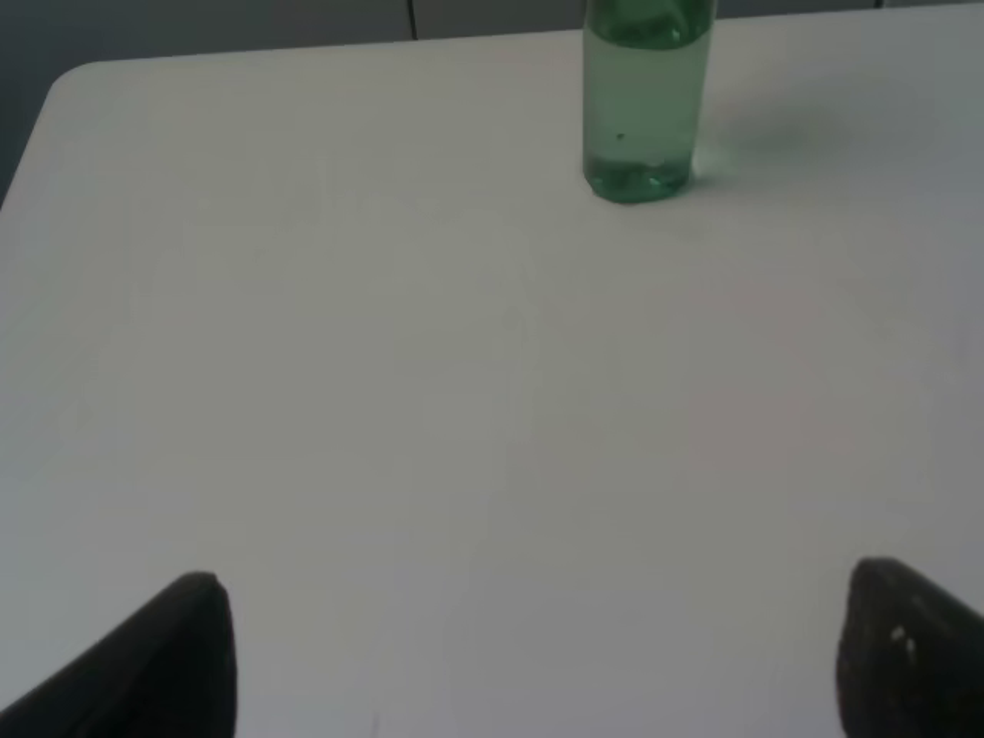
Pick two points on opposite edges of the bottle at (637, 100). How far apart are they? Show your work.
Physical size ≈ 6.1 cm
Edge pixels: (585, 100), (700, 101)
Apparent size = √((700 − 585)² + (101 − 100)²) = 115 px
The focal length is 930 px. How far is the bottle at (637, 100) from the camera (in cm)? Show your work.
Depth = focal length × physical size / apparent size = 930 × 6.1 / 115 = 49.3 cm
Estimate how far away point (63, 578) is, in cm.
40.2
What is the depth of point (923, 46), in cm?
62.9
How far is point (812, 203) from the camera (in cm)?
53.9
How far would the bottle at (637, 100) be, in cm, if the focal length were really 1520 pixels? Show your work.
Depth = focal length × physical size / apparent size = 1520 × 6.1 / 115 = 80.6 cm
